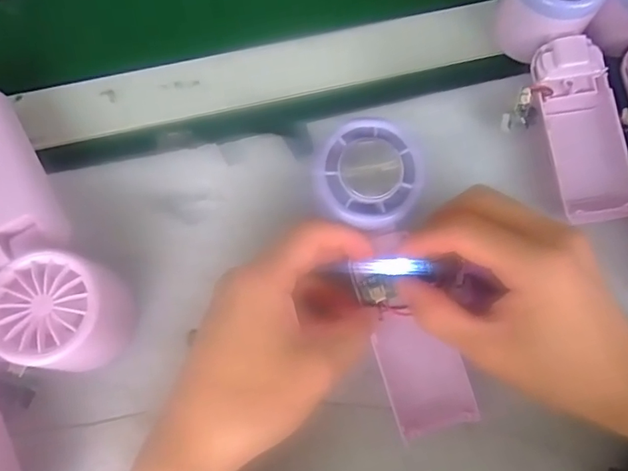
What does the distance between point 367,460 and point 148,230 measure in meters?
0.176

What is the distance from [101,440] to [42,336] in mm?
77

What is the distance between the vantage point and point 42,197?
0.905 feet

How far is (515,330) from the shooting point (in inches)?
8.89

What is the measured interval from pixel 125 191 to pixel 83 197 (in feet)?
0.073

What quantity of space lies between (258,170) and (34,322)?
0.474 feet

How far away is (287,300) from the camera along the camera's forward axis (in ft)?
0.750

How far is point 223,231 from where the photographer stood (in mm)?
303

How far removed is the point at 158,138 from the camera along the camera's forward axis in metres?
0.319

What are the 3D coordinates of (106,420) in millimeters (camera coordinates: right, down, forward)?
(-112, 100, 276)

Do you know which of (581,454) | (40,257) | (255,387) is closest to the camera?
(255,387)

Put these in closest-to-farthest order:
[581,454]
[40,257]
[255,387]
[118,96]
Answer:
[255,387], [40,257], [581,454], [118,96]

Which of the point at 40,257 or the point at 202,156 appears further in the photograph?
the point at 202,156

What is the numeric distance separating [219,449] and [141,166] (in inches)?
6.80

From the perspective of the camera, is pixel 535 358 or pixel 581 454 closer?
pixel 535 358

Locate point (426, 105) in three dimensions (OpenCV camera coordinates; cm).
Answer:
(7.4, -8.6, 33.8)

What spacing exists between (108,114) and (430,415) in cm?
26.5

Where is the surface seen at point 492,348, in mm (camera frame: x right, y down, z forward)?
(81, 51, 233)

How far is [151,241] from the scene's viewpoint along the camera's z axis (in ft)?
0.959

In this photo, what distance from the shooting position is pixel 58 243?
10.60 inches

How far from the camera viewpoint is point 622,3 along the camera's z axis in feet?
0.975

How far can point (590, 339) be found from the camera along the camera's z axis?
0.217 meters
